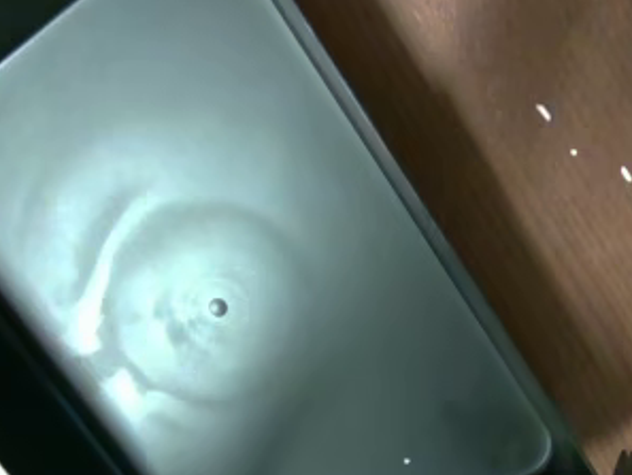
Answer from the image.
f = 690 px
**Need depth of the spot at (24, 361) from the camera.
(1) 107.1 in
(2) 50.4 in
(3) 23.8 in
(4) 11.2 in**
4

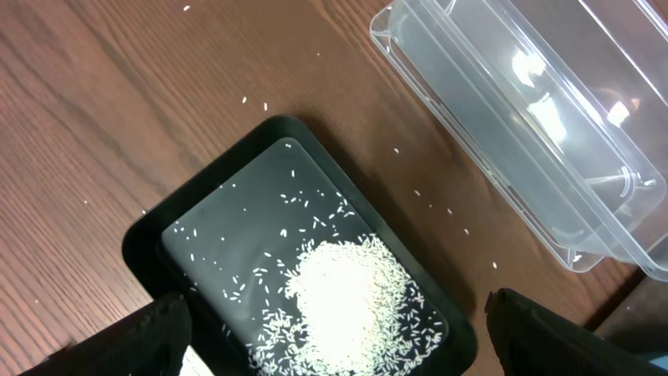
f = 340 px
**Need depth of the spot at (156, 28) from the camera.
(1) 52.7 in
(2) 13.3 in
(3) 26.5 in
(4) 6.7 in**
2

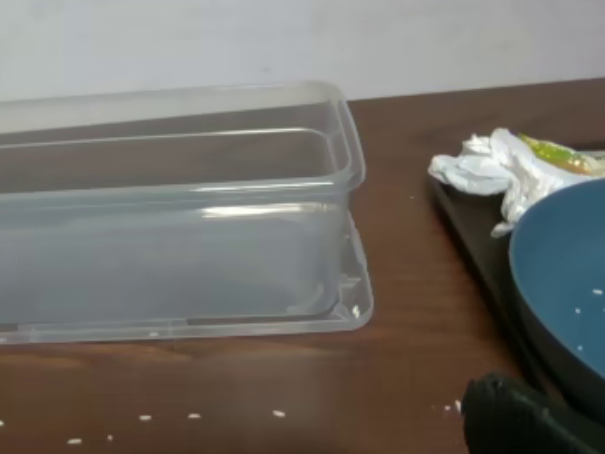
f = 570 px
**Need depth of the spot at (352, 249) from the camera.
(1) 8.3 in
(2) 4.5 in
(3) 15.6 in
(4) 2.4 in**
3

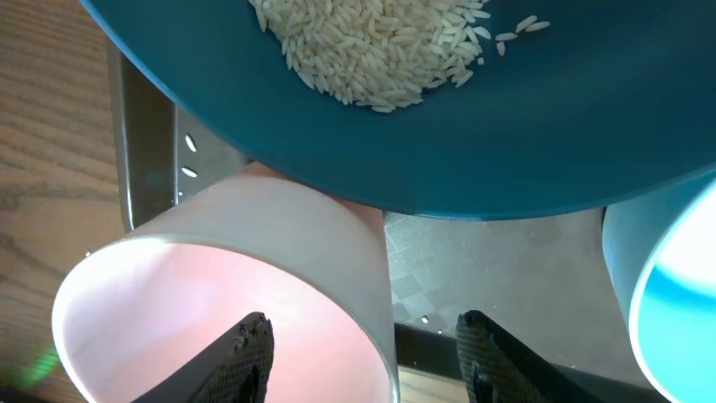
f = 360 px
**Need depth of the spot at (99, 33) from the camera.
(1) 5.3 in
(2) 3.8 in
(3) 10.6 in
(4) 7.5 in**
1

